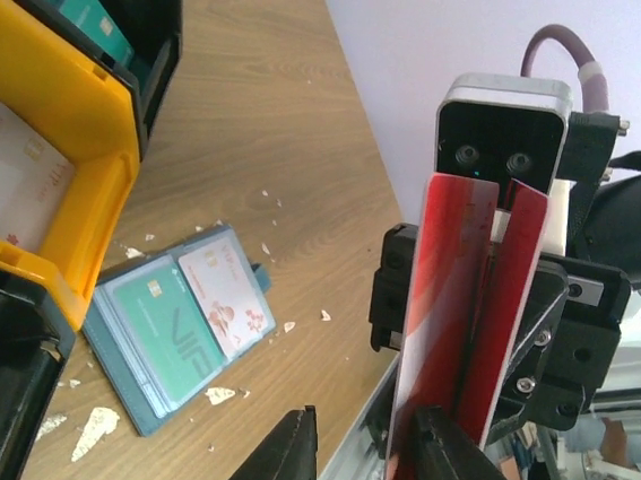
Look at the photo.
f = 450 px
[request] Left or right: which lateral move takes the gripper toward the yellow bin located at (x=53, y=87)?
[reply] Left.
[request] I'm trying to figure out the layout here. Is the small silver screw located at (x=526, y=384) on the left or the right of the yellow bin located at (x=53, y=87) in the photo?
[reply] Right.
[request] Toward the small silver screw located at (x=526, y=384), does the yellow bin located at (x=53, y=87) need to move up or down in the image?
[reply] Down.
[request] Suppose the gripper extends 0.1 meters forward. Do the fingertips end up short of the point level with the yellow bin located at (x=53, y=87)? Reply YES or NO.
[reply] YES.
